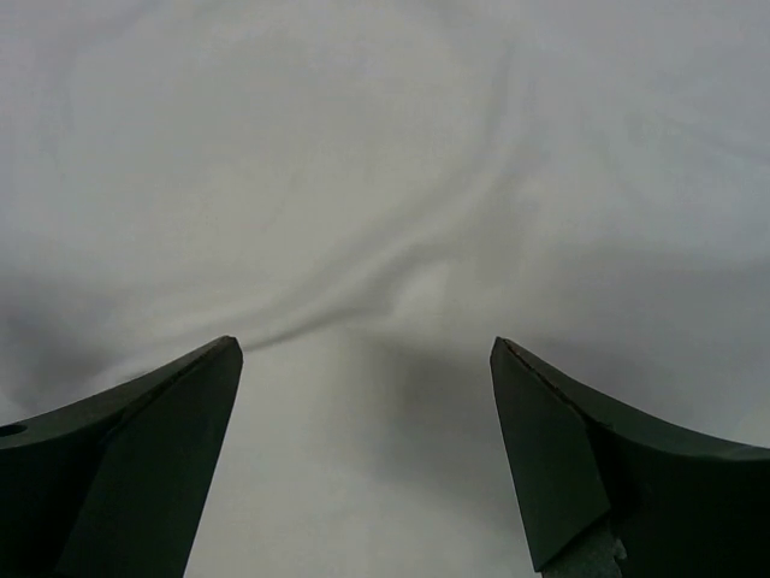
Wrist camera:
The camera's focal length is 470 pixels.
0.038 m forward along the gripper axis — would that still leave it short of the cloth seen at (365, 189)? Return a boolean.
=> True
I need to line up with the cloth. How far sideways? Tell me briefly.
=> That's 0.004 m left.
